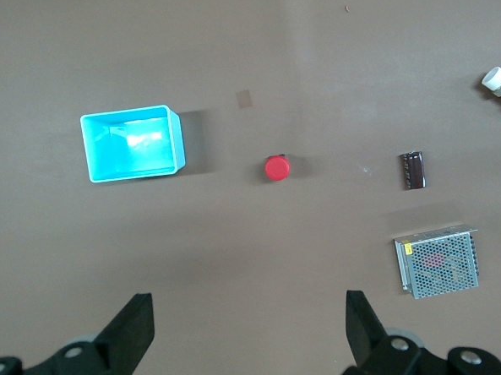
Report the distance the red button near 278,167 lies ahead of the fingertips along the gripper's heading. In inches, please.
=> ~14 in
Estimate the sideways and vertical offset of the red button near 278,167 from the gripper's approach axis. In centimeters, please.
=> Right: 2 cm, then up: 4 cm
